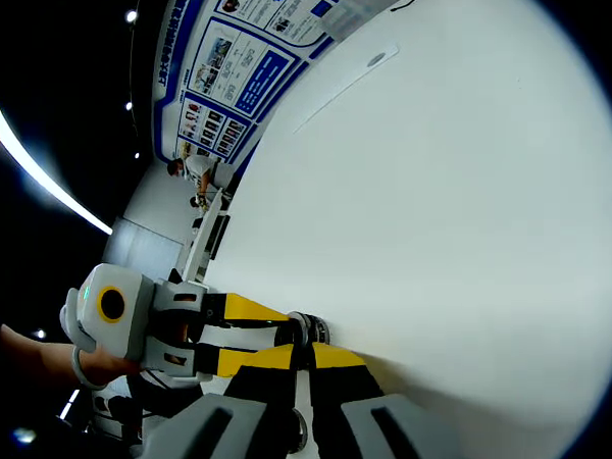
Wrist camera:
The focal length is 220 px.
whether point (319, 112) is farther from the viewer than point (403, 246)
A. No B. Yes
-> B
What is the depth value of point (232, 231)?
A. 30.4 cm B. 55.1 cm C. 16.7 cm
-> B
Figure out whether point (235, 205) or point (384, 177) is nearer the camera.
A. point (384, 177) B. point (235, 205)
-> A
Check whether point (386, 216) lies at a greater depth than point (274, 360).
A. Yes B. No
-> A
